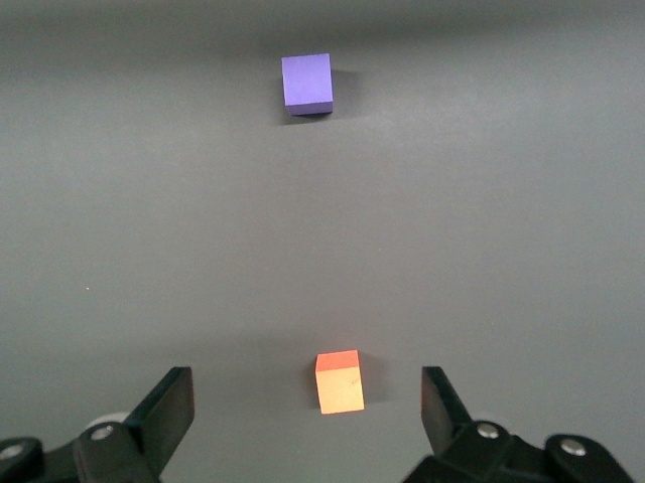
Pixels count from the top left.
Would you mind estimating how wide the orange block @ [341, 380] is? around 0.063 m
Give me the range from the camera to the purple block @ [308, 83]. around 0.498 m
